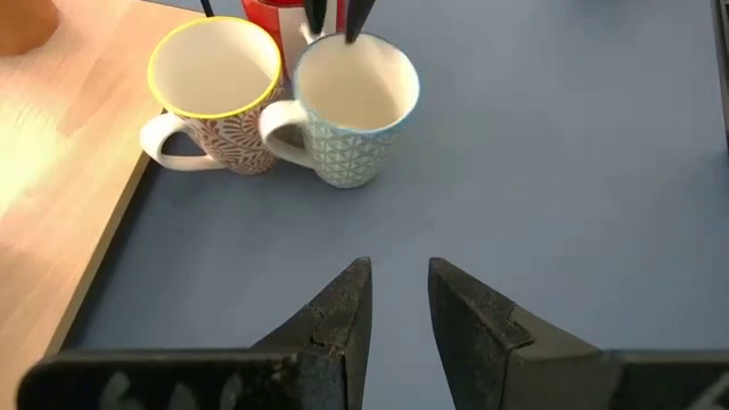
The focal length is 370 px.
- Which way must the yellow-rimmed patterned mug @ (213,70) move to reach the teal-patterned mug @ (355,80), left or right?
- Right.
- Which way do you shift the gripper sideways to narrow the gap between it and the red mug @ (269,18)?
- Left.
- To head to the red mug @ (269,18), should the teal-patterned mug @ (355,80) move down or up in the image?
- Up.
